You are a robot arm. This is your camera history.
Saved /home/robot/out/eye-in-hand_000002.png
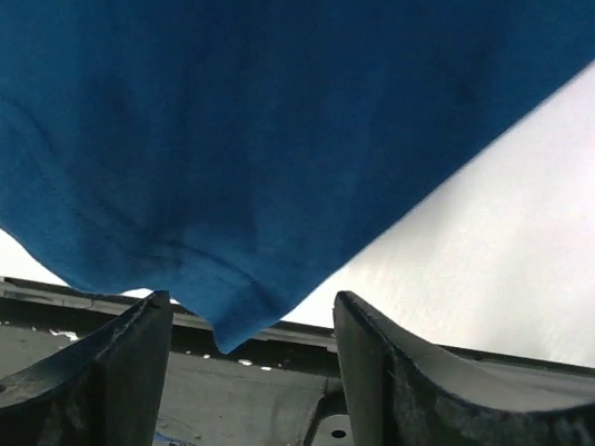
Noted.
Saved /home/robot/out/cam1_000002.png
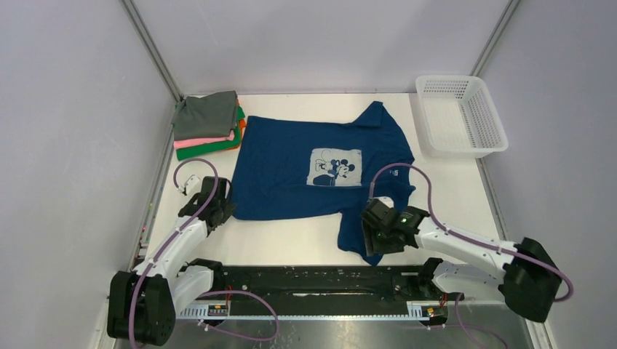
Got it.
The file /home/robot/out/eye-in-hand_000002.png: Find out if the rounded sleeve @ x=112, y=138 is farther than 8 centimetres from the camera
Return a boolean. True
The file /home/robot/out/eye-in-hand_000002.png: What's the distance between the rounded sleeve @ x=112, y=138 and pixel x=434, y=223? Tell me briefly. 10.3 centimetres or so.
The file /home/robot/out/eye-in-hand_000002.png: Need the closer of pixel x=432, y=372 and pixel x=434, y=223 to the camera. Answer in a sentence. I'd say pixel x=432, y=372.
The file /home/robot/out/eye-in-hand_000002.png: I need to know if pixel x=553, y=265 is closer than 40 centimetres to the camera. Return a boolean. True
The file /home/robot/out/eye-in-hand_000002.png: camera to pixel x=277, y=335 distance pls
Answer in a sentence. It's roughly 18.9 centimetres from the lens.
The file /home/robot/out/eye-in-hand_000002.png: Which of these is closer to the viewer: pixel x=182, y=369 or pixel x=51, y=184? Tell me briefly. Going with pixel x=51, y=184.
